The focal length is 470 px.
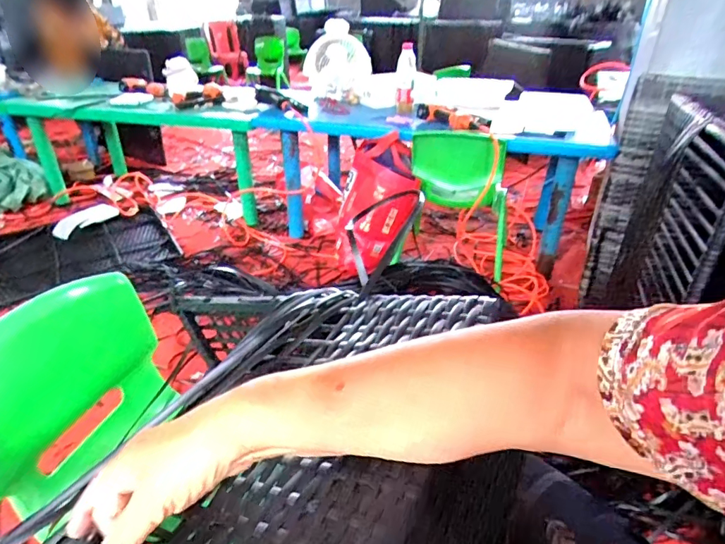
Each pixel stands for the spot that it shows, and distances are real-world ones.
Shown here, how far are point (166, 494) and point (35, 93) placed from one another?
237.1cm

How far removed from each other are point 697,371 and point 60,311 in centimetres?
70.9

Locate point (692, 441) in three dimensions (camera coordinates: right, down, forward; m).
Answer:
(0.165, 0.085, 0.237)

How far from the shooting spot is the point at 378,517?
0.29 m

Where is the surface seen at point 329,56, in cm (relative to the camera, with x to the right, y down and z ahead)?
(-12.5, -80.4, 176.3)

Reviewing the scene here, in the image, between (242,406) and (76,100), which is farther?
(76,100)

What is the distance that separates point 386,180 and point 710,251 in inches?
36.59

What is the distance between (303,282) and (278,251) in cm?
17.6

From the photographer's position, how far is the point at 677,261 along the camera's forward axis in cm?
109.5

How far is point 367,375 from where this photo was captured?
0.30 metres

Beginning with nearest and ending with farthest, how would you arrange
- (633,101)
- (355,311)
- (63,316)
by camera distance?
(355,311)
(63,316)
(633,101)

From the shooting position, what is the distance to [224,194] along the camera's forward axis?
218.1 cm

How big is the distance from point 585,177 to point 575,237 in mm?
553

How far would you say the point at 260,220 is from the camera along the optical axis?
193.0 cm

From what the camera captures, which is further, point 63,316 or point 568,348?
point 63,316

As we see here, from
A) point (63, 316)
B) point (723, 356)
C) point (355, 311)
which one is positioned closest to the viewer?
point (723, 356)

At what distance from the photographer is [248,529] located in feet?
1.04

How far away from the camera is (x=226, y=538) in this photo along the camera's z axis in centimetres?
31.4

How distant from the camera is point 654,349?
24.8 cm

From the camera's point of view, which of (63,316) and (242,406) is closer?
(242,406)

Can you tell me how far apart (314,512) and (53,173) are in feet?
7.52

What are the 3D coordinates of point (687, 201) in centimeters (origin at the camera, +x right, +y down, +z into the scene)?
(62.4, -13.6, 91.0)

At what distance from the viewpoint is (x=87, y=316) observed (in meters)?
0.68
